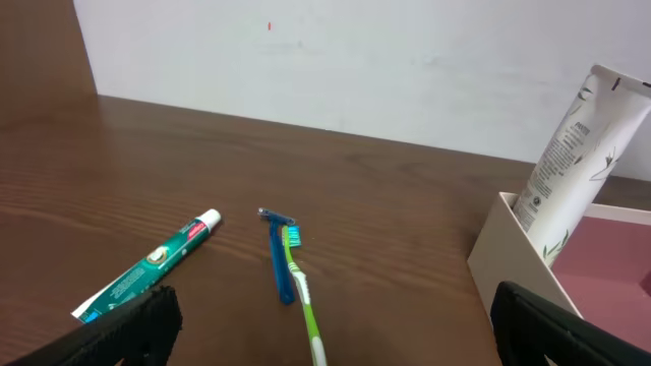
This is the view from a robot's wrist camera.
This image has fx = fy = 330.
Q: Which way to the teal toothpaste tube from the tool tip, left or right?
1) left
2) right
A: 1
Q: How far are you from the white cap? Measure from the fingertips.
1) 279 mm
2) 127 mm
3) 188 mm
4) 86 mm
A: 1
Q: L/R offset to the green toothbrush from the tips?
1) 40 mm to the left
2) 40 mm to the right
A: 1
